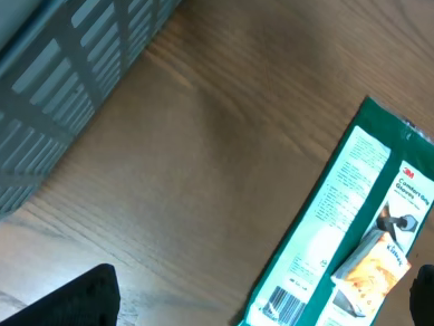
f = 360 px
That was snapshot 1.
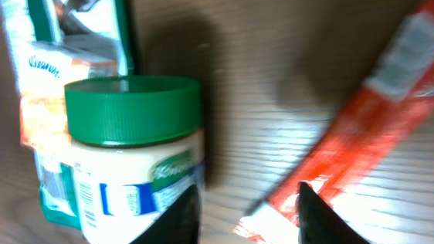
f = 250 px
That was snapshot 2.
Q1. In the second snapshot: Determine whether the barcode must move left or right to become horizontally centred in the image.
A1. Right

